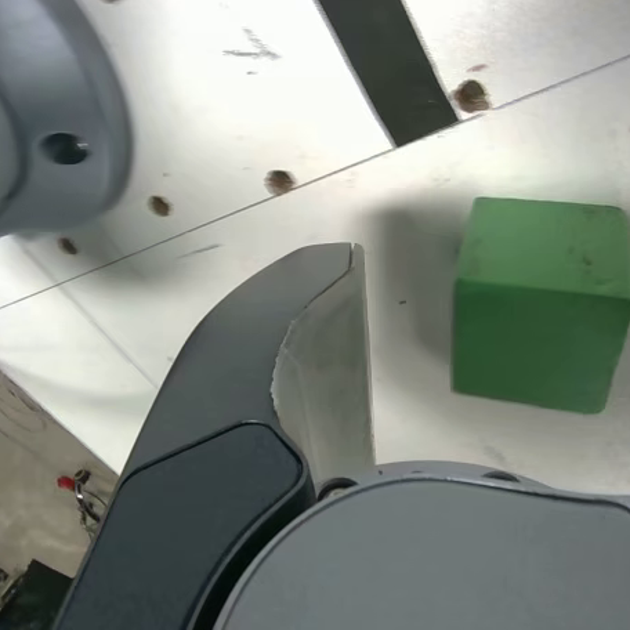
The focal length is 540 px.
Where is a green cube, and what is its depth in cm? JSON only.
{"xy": [543, 304], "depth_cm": 12.2}
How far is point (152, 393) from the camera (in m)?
0.276
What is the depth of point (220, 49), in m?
0.148
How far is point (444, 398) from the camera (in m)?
0.213
